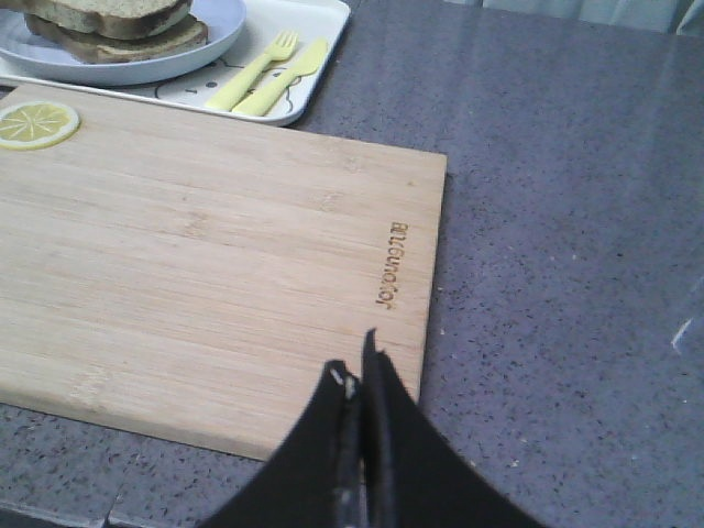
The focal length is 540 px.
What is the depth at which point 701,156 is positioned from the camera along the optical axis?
1.482 feet

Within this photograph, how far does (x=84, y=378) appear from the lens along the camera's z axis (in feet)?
0.80

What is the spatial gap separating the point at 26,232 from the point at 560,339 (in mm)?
303

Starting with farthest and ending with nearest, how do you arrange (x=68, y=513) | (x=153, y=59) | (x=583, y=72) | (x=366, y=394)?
1. (x=583, y=72)
2. (x=153, y=59)
3. (x=68, y=513)
4. (x=366, y=394)

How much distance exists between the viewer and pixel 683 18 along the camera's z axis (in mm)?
640

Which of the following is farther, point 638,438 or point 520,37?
point 520,37

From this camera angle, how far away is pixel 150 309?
273 millimetres

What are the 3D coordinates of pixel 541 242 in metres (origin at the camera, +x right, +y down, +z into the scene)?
(0.127, -0.006, 0.358)

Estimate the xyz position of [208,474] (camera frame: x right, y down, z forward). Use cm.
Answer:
(-6.0, 9.6, 23.4)

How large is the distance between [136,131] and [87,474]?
239 mm

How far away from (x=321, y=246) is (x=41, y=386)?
0.15 m

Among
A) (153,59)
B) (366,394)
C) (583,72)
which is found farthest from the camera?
(583,72)

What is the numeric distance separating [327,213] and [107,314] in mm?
136

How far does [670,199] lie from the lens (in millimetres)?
404

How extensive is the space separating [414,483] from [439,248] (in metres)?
0.28

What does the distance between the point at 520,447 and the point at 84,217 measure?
267 mm

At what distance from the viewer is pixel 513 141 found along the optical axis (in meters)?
0.45

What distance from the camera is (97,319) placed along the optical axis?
268 mm

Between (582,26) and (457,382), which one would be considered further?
(582,26)

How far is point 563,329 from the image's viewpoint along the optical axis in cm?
30.7

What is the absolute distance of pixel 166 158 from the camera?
364 millimetres

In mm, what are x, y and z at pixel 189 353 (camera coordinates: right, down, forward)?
(-75, 48, 257)

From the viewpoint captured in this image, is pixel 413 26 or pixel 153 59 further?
pixel 413 26
